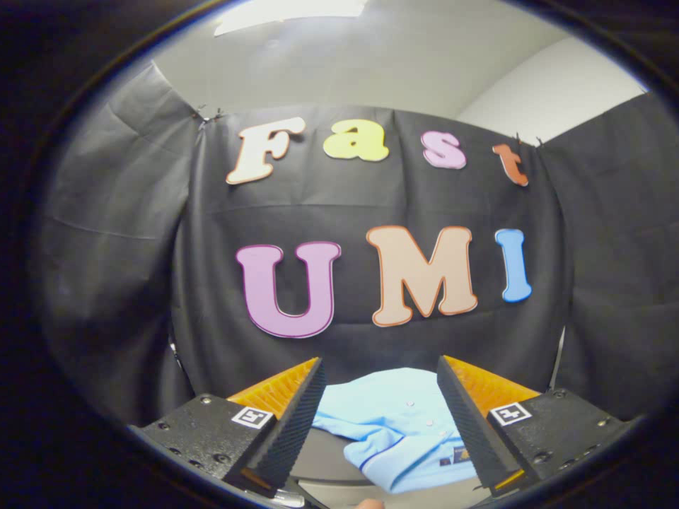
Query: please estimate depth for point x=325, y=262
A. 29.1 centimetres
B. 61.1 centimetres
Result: B
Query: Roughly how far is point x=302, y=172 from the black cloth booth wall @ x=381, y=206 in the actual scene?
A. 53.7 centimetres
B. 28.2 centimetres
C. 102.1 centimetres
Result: B
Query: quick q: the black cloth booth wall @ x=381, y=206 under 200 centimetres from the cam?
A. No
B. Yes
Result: B
